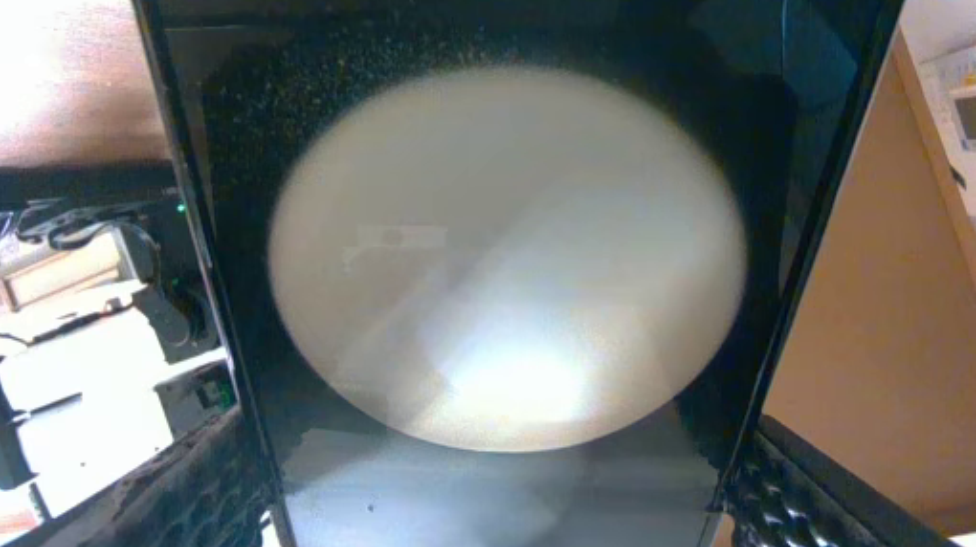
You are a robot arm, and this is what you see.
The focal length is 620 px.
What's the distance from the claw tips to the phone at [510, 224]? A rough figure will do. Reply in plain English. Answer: approx 43 millimeters
